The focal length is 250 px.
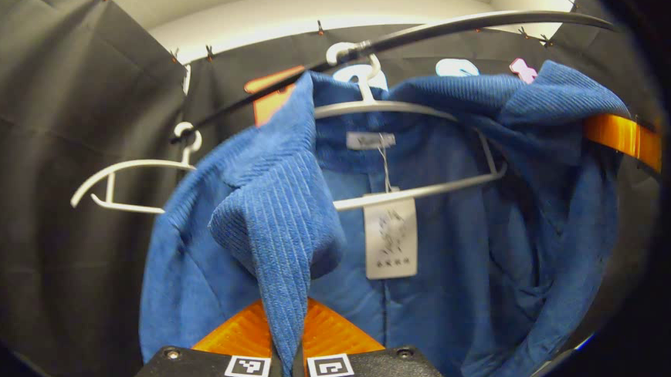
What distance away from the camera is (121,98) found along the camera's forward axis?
0.469 meters

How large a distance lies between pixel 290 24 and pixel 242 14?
0.408 metres

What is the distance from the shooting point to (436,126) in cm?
21.7

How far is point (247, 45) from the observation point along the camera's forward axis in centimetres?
81.3

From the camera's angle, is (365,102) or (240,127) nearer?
(365,102)

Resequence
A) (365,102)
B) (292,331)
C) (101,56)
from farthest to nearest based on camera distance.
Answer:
(101,56) > (365,102) > (292,331)

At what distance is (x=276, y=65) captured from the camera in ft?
2.561

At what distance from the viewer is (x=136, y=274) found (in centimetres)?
48.1

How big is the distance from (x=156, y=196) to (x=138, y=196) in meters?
0.083

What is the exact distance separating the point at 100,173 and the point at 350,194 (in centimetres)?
31.6

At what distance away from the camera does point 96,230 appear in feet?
1.240

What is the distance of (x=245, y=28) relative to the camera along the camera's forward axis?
1237 millimetres

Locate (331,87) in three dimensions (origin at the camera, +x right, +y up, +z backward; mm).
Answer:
(-1, 97, -194)

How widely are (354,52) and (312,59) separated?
2.211 ft

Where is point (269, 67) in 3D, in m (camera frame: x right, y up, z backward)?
(-0.228, 0.506, -0.782)

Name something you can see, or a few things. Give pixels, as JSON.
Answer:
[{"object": "dark rail", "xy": [477, 23]}, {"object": "blue corduroy jacket", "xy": [438, 254]}, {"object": "white hanger", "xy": [415, 188]}]

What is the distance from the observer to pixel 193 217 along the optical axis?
17.0 centimetres

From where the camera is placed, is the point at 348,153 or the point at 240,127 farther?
the point at 240,127
